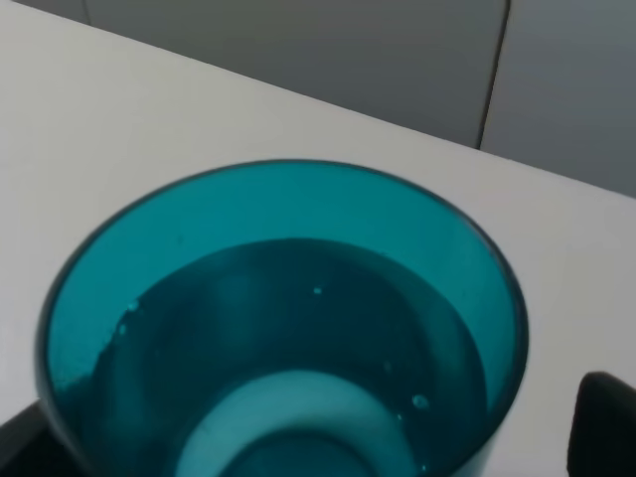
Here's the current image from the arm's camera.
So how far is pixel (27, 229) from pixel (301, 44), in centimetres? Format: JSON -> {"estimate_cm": 28.8}
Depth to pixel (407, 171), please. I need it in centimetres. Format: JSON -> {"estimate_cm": 28.7}
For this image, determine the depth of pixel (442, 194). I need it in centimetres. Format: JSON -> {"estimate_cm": 27.5}
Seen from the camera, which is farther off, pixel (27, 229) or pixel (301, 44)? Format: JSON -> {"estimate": "pixel (301, 44)"}
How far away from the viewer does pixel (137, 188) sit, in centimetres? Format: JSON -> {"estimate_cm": 27.8}
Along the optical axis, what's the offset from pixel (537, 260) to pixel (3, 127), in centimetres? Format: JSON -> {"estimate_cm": 6.7}
